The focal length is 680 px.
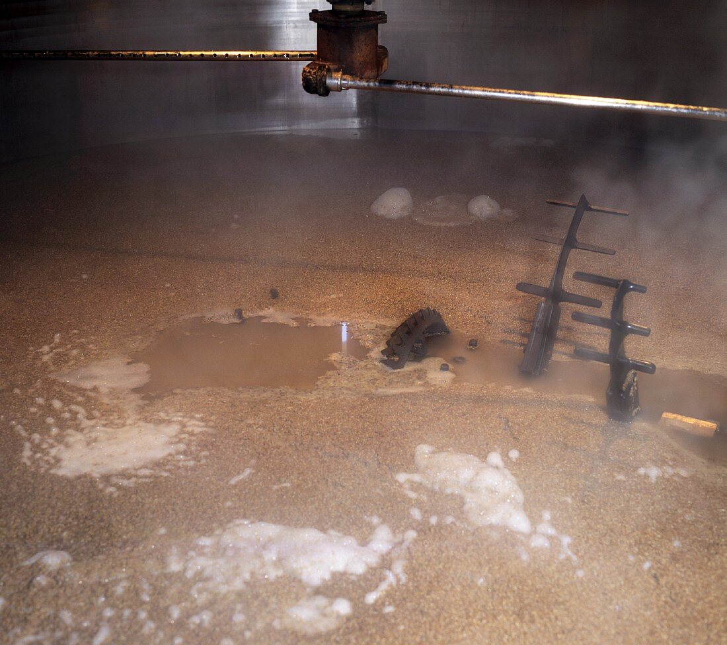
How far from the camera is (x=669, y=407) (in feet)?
8.03

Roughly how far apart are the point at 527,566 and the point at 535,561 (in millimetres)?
29

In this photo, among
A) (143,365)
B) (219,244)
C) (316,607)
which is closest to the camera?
(316,607)

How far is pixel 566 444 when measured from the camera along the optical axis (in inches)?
87.3

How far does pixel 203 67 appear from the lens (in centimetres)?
586

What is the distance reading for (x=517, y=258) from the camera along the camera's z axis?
3.64m

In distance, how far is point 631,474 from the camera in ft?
6.86

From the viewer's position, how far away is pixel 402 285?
11.0 feet

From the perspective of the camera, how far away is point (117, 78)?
552cm

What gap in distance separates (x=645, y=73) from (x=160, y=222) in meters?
3.97

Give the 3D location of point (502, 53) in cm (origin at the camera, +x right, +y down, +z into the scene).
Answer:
(121, -234, 588)

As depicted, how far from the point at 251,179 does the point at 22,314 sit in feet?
7.21

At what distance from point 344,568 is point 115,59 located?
1758mm

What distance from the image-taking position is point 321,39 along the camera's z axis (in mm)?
2088

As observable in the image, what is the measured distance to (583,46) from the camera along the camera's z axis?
18.4 ft

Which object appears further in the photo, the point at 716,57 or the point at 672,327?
the point at 716,57

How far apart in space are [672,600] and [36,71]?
209 inches

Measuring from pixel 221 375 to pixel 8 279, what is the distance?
1.41 metres

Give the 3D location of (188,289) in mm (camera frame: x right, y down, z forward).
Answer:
(-853, -159, 3285)

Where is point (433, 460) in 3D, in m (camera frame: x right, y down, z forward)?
(0.22, 0.43, 2.12)

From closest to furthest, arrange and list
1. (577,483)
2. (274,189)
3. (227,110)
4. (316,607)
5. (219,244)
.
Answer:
(316,607), (577,483), (219,244), (274,189), (227,110)

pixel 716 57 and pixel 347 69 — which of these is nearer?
pixel 347 69

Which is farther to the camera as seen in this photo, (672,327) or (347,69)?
(672,327)
